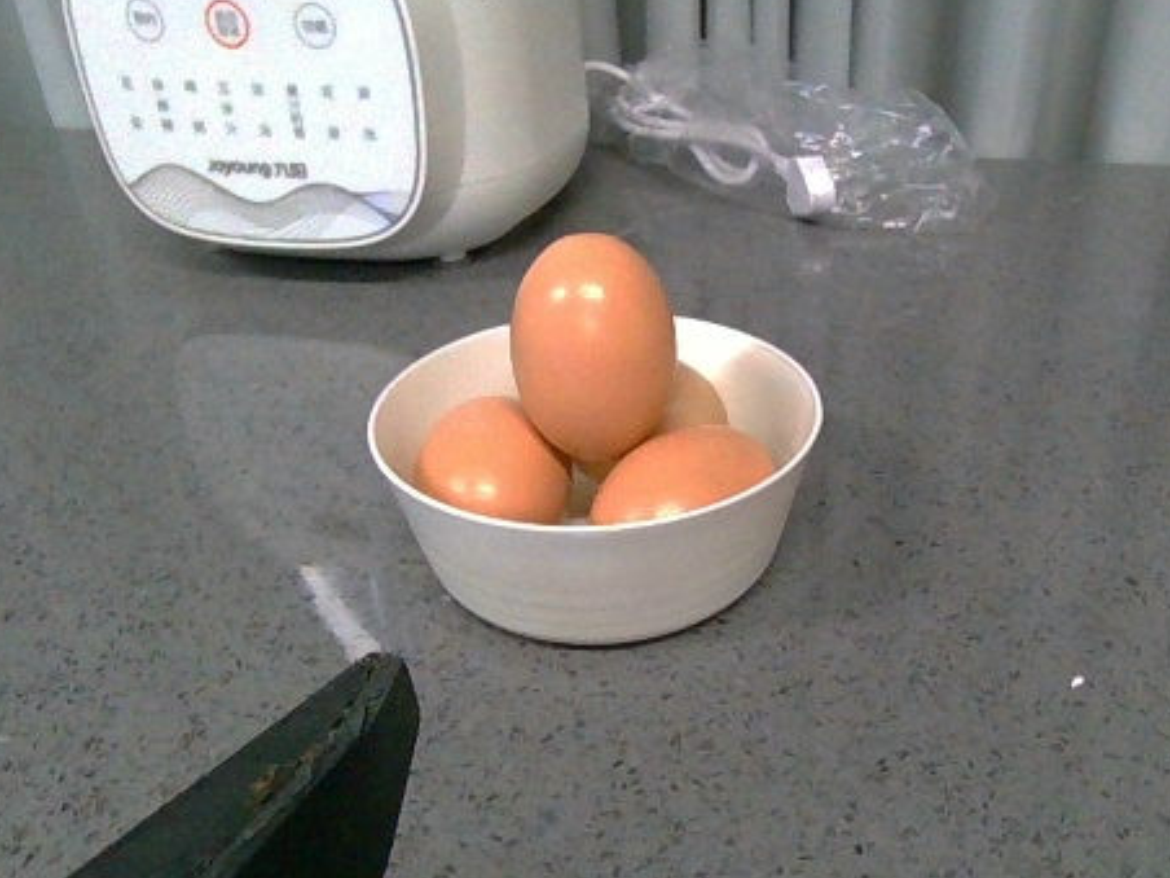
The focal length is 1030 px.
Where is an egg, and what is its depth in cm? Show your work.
Pixel: (594, 345)
Endpoints: (592, 234), (592, 459)
Size in pixels = 459 − 234 = 225 px
Real size ≈ 5.8 cm
Depth = focal length × real size / size in pixels = 1030 × 5.8 / 225 = 26.6 cm
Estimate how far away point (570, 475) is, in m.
0.285
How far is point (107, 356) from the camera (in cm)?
40.2
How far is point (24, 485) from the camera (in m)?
0.322
